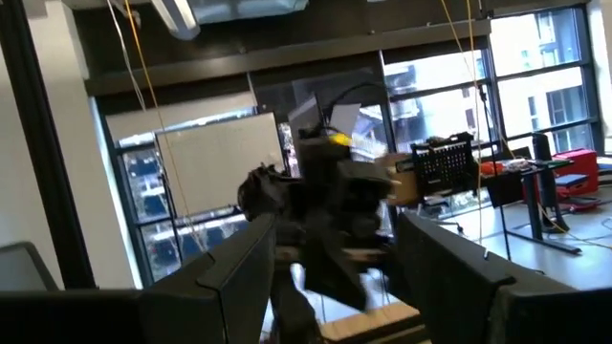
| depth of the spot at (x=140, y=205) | 3.4 metres |
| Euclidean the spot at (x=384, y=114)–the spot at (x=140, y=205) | 2.9 metres |
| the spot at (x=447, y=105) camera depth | 3.7 metres |
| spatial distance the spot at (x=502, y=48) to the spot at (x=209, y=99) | 3.7 metres |
